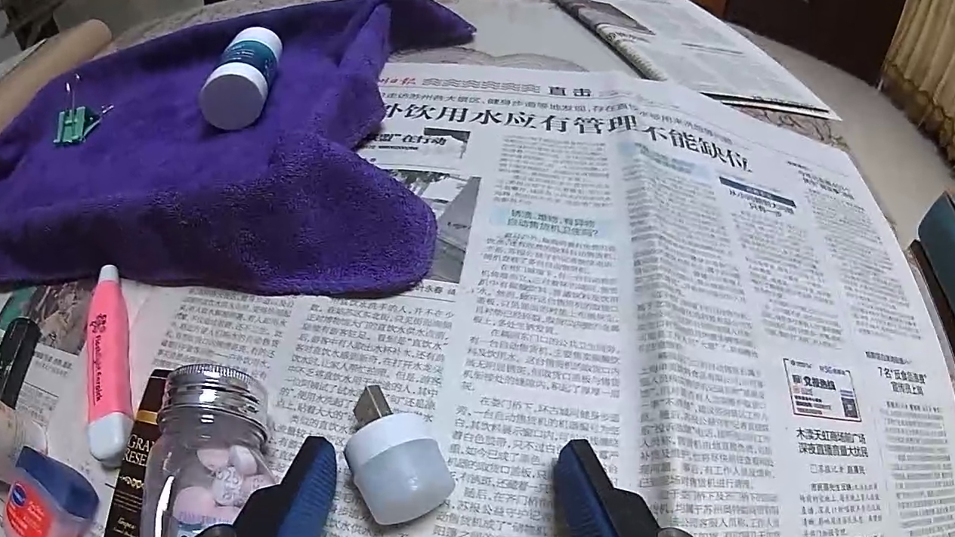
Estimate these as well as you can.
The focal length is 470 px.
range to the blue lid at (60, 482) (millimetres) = 102
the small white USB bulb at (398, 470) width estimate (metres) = 0.022
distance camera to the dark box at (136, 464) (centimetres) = 11.3
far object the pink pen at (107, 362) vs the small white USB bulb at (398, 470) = pink pen
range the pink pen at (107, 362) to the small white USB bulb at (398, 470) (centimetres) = 11.2
